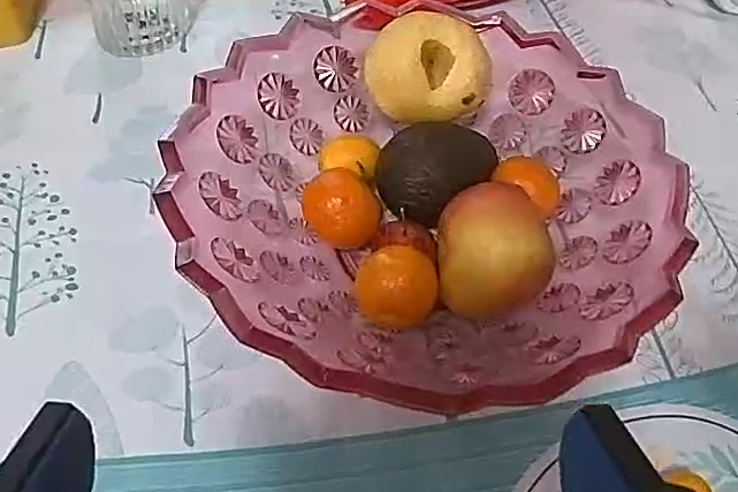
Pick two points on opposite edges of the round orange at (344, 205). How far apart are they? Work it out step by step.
Real size ~ 3.7 cm
Endpoints: (316, 234), (366, 184)
Size in the image = sqrt((366 - 316)**2 + (234 - 184)**2) = 71 px
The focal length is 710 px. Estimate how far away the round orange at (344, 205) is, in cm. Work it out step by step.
Distance from the camera = focal length * real size / size in the image = 710 * 3.7 / 71 = 37.0 cm
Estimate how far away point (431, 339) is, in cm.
34.5
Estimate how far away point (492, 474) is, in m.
0.317
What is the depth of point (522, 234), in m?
0.323
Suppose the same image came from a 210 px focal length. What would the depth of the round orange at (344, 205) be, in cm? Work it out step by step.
Distance from the camera = focal length * real size / size in the image = 210 * 3.7 / 71 = 10.9 cm
